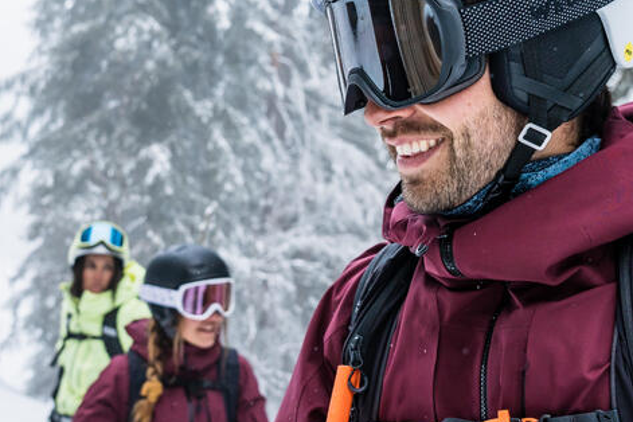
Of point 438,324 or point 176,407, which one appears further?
point 176,407

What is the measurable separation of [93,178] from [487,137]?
48.2 ft

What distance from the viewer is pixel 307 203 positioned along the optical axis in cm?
1995

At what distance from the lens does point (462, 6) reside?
1.73m

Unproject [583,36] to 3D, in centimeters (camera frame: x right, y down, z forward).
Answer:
(57, -37, 181)

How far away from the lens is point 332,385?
79.9 inches

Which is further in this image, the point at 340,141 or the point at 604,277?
the point at 340,141

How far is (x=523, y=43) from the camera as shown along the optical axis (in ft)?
5.70

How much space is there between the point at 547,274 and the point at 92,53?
15952mm

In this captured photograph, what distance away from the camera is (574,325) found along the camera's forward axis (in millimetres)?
1509

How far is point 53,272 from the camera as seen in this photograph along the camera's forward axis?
1648 cm

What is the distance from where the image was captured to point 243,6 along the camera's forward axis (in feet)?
54.0

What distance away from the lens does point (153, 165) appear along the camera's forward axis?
15167mm

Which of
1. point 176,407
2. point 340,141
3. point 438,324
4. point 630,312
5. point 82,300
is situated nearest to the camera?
point 630,312

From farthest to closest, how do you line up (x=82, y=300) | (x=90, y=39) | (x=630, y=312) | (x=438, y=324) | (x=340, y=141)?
(x=340, y=141), (x=90, y=39), (x=82, y=300), (x=438, y=324), (x=630, y=312)

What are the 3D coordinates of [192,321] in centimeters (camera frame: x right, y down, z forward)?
(-70, 63, 491)

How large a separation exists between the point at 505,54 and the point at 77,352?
5.57 metres

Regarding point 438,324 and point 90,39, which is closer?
point 438,324

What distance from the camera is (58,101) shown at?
54.3 ft

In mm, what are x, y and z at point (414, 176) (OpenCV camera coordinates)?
(201, -71, 1757)

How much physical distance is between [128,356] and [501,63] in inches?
142

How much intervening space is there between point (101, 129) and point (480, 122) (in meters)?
15.0

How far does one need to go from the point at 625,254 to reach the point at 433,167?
0.41 metres
